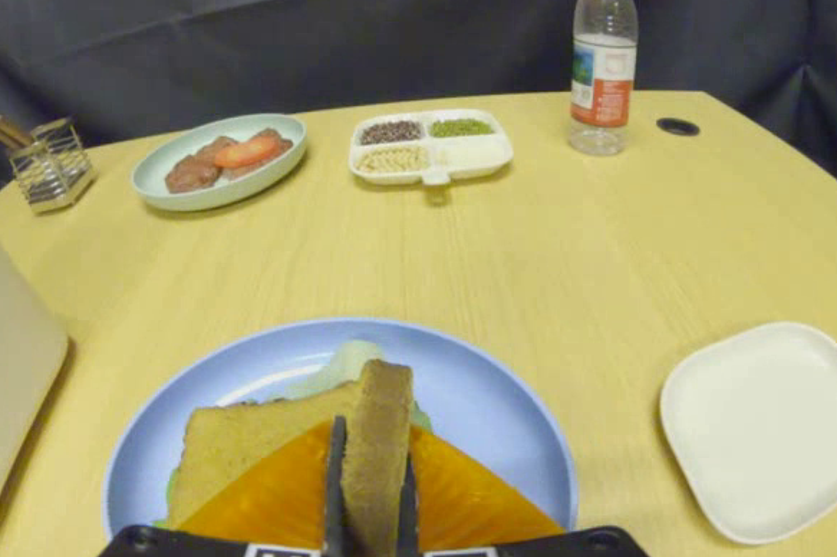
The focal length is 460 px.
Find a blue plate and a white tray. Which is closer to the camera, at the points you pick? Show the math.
Blue plate: pixel (487, 415), depth ~ 19.7 cm
White tray: pixel (463, 157), depth ~ 43.3 cm
Compare the depths: 19.7 < 43.3
Closer to the camera: blue plate
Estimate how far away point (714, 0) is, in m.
0.591
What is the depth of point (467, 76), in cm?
72.2
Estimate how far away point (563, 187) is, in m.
0.401
